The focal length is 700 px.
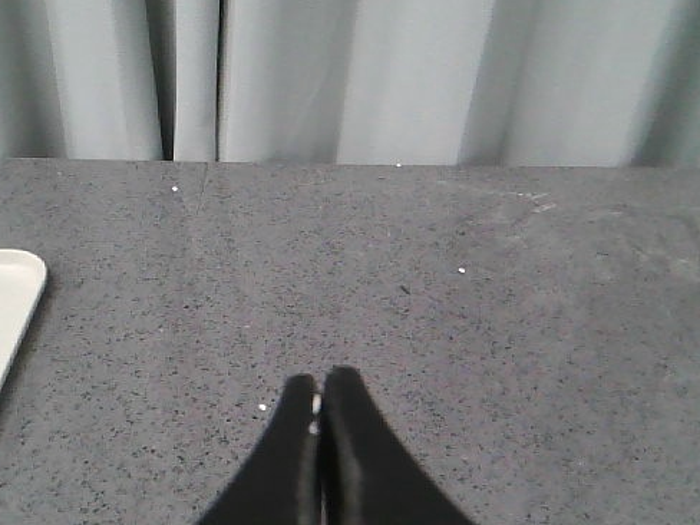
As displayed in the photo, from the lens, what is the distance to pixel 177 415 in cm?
42.9

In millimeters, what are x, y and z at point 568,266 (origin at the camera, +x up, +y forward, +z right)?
(-2, 576, 174)

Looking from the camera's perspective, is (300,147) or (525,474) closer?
(525,474)

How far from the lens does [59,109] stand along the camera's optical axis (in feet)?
2.17

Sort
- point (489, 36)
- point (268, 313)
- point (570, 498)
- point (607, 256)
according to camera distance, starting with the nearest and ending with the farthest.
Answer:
point (570, 498) → point (268, 313) → point (607, 256) → point (489, 36)

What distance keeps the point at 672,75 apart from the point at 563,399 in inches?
15.32

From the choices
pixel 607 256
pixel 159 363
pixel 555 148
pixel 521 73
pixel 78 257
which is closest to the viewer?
pixel 159 363

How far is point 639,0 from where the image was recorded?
62.8 centimetres

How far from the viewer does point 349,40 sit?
64.8 centimetres

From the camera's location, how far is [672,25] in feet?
2.11

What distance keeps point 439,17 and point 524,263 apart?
0.23m

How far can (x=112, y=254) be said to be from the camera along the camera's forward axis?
54.6cm

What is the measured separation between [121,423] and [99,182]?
280 mm

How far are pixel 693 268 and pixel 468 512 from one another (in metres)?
0.31

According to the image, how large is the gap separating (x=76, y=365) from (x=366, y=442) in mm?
406

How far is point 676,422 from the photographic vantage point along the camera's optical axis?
0.45 meters

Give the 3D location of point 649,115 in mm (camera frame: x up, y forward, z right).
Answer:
(144, 703, 291)

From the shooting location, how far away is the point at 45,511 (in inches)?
14.66

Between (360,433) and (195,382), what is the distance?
1.232 feet

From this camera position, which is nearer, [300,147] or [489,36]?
[489,36]

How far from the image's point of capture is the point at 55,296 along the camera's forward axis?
1.651 feet

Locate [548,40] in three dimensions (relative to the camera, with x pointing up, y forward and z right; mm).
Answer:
(205, 658, 183)

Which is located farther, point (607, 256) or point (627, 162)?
point (627, 162)
